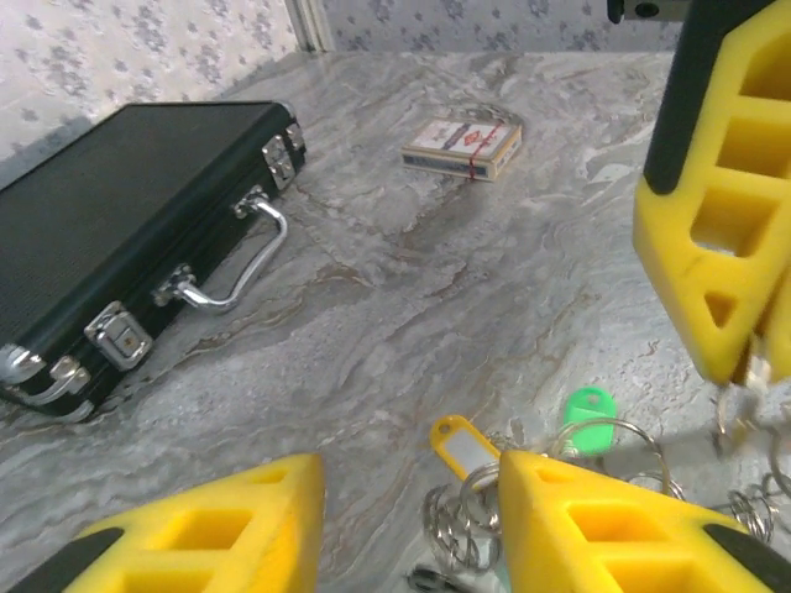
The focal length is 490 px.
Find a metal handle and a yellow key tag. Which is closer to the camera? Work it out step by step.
Metal handle: pixel (179, 287), depth ≈ 32.1 cm
Yellow key tag: pixel (460, 444), depth ≈ 23.8 cm
Comparison: 23.8 < 32.1
Closer to the camera: yellow key tag
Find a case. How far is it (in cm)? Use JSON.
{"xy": [116, 227], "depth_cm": 31.8}
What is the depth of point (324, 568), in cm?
21.1
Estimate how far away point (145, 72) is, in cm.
56.9
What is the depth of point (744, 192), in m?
0.077
